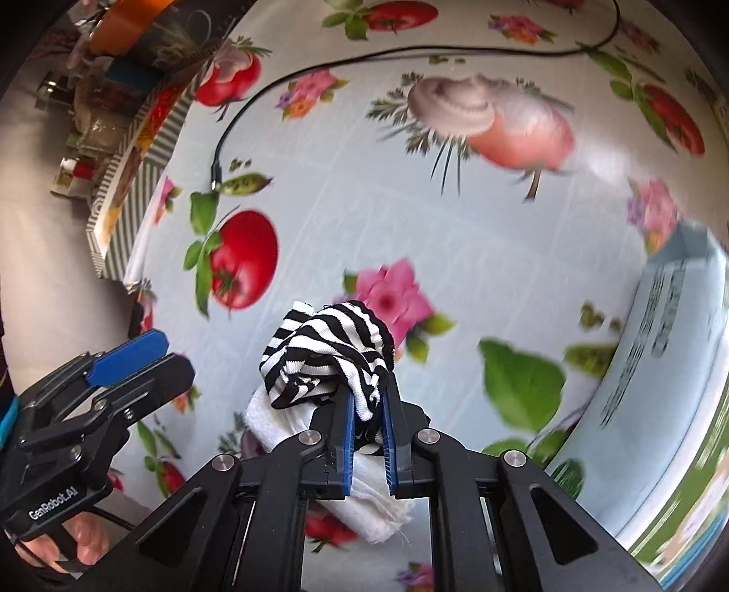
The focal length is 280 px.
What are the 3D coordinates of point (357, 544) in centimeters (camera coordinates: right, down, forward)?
(-0.4, 14.7, 13.0)

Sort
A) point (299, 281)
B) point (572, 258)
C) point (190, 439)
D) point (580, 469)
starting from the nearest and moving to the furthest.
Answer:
point (580, 469) < point (572, 258) < point (299, 281) < point (190, 439)

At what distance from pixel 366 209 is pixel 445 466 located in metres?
0.12

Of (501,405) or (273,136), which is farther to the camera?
(273,136)

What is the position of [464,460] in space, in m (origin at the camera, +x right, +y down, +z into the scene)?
(0.027, 0.041, 0.065)

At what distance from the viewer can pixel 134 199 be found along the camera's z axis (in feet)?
0.74

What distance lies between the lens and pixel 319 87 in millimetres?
156

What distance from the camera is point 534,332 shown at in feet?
0.35

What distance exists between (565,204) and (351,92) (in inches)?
5.86

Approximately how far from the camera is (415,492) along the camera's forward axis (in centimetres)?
6.4

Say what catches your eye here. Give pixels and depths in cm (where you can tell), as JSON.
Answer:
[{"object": "white towel", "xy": [371, 496], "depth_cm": 10.1}, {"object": "striped cloth", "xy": [337, 355], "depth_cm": 10.5}, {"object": "pale blue packet", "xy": [674, 364]}]

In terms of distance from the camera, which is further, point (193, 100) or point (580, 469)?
point (193, 100)

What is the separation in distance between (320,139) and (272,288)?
0.10 metres

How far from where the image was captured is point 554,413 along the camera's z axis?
3.99 inches

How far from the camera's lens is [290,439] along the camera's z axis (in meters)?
0.07

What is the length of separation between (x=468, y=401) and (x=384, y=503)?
0.06m

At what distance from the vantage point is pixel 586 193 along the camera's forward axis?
3.86 inches

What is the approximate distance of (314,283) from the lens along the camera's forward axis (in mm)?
148
